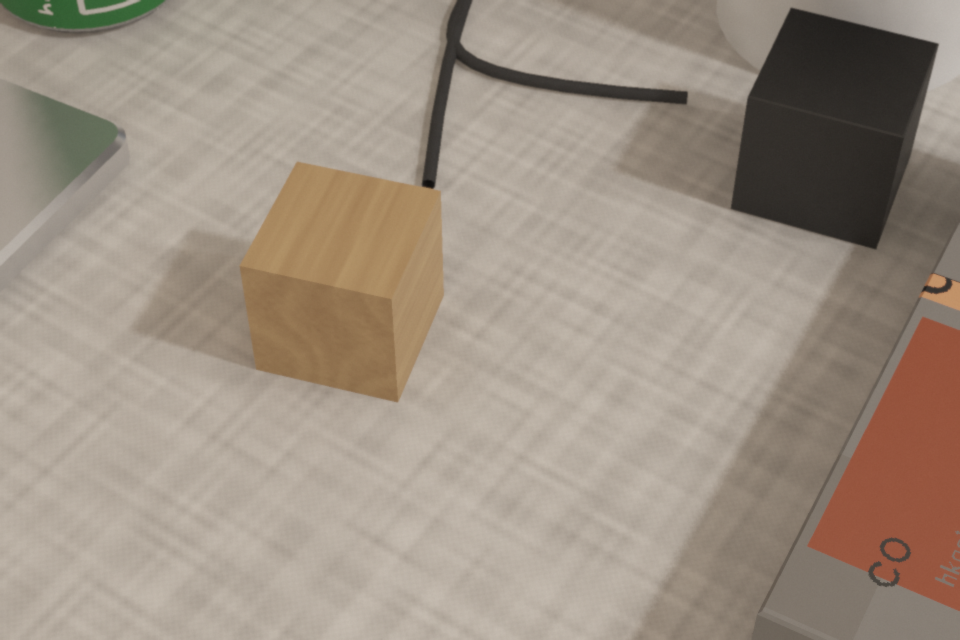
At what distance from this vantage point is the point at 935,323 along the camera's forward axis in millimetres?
412

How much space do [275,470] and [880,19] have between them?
0.23m

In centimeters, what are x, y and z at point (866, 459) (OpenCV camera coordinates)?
(9.0, 3.2, 38.4)

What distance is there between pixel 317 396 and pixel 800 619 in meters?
0.15

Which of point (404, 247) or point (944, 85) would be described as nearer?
point (404, 247)

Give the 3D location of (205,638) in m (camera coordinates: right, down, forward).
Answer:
(-0.065, 0.075, 0.393)

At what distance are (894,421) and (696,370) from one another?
0.07 m

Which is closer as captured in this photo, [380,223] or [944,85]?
[380,223]

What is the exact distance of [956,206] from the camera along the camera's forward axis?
490mm

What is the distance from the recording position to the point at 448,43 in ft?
1.76

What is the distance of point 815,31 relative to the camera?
1.561ft

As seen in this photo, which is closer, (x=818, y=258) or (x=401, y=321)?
(x=401, y=321)

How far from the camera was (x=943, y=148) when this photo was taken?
1.664ft

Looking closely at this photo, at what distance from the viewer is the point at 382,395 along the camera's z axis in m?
0.44

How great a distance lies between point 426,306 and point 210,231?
0.08 m

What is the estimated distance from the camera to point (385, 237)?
425 mm

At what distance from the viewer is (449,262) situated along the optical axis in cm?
47.5
